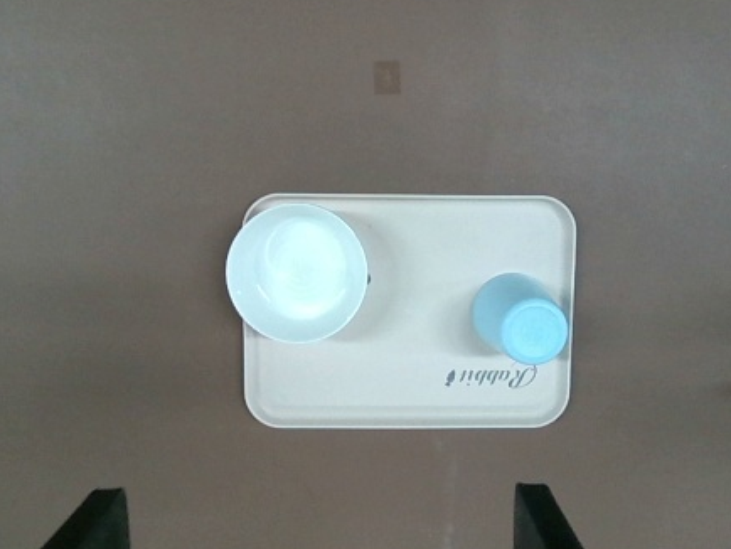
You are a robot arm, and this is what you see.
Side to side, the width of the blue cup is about sixty-four millimetres.
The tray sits six hundred nineteen millimetres from the camera.
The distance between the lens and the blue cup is five hundred twenty-six millimetres.
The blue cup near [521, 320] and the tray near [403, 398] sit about one hundred fifty-four millimetres from each other.
